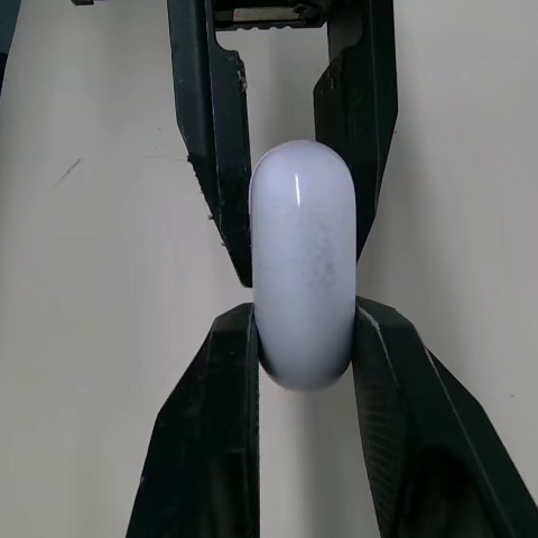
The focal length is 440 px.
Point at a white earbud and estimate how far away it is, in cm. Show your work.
Location: (303, 207)
Endpoints: (299, 141), (310, 386)
Size in pixels = sqrt((310 - 299)**2 + (386 - 141)**2) = 245 px
True size ~ 4.6 cm
Distance = focal length * true size / size in pixels = 440 * 4.6 / 245 = 8.3 cm
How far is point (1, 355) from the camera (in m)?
0.192
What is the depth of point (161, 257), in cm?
20.0
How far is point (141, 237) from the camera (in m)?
0.204
